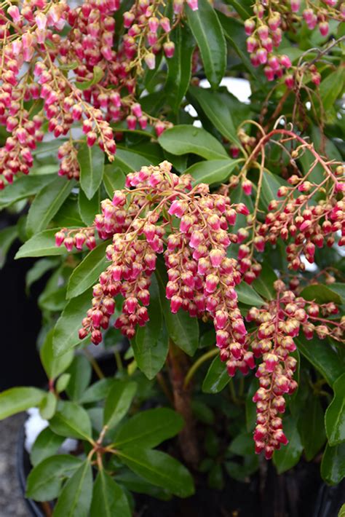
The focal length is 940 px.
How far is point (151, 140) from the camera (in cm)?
61.1
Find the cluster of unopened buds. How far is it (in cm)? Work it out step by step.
Position in the image: (180, 255)
Edges: (121, 191), (247, 370)
Apparent size = √((247 - 121)² + (370 - 191)²) = 219 px
True size ≈ 11.5 cm
Depth = focal length · true size / apparent size = 940 · 11.5 / 219 = 49.4 cm
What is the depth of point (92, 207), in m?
0.574
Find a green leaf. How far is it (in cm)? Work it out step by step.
Position in the image: (151, 337)
Edges: (148, 378), (155, 277)
Apparent size = √((155 - 148)² + (378 - 277)²) = 101 px
True size ≈ 5.9 cm
Depth = focal length · true size / apparent size = 940 · 5.9 / 101 = 54.9 cm
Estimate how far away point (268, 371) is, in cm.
49.6
